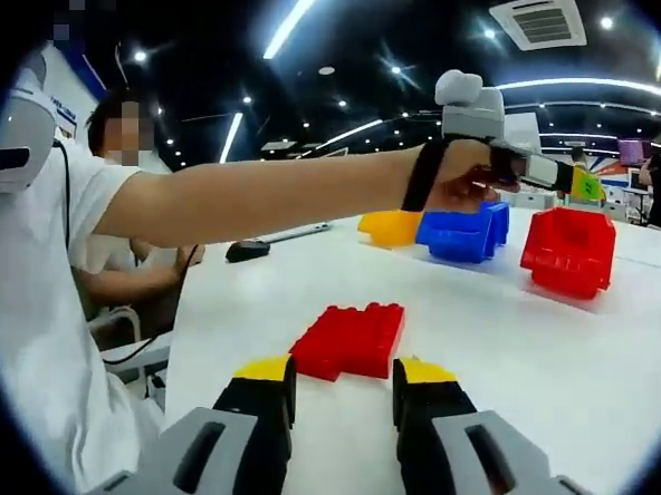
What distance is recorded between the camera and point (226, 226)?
211 mm

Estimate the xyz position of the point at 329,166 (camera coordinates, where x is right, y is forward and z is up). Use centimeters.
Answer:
(-0.1, 20.6, 7.4)

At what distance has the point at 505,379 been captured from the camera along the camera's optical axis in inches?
3.90

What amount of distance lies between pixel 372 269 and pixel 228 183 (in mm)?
229

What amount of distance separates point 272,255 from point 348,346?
37.2cm

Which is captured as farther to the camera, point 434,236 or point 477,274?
point 434,236

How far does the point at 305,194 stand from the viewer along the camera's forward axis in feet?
0.679

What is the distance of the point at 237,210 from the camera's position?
204mm

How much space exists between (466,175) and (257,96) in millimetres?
4012

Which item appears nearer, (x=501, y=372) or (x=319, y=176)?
(x=501, y=372)

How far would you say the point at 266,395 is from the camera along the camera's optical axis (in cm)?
7.5

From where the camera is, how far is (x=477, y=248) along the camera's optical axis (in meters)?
0.266

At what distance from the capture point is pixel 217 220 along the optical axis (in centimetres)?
20.5

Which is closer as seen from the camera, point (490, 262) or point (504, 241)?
point (490, 262)

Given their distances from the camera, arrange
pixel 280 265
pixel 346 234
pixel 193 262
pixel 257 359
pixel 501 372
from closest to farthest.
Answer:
pixel 501 372 → pixel 257 359 → pixel 280 265 → pixel 193 262 → pixel 346 234

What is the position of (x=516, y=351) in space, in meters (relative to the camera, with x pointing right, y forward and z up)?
(0.133, 0.117, -0.076)

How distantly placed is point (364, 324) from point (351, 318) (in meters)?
0.014

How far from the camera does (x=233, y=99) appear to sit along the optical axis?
120.86 inches

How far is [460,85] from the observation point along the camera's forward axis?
5.94 inches

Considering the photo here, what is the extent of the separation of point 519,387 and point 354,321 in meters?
0.127

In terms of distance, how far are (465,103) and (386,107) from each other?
179.19 inches

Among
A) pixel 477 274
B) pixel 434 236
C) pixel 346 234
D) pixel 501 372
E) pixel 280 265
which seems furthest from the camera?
pixel 346 234

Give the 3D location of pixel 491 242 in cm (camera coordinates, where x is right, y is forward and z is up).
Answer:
(23.3, 28.3, 0.8)
